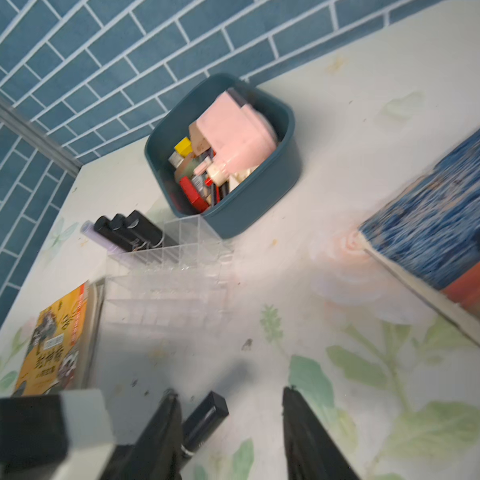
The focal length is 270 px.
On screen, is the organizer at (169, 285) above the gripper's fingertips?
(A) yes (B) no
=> (A)
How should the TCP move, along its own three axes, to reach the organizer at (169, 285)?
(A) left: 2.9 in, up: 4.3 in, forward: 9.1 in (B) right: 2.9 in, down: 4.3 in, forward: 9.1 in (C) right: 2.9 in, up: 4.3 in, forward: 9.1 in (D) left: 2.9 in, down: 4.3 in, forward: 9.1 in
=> (D)
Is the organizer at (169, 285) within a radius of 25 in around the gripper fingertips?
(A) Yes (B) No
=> (A)
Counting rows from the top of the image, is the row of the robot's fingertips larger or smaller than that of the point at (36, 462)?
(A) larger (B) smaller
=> (B)
